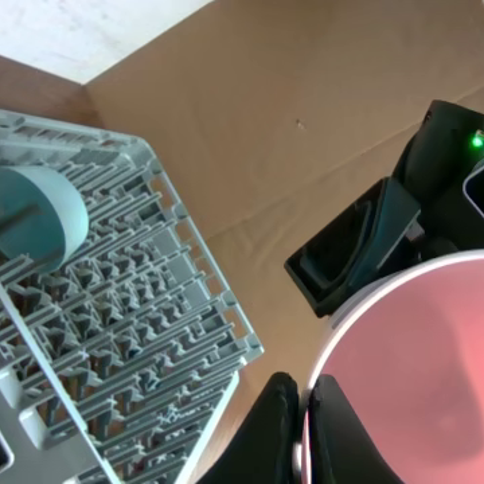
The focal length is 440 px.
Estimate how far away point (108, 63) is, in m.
0.882
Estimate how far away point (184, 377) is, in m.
0.633
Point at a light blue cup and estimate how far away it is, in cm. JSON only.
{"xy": [28, 192], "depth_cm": 42.3}
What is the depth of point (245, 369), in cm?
95.9
